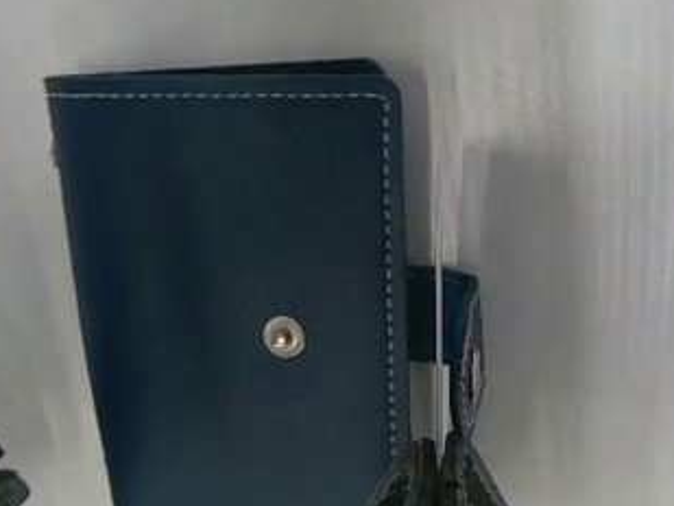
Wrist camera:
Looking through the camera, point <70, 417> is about 9 inches away.
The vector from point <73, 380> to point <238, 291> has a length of 3 inches.
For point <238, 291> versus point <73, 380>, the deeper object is point <73, 380>.
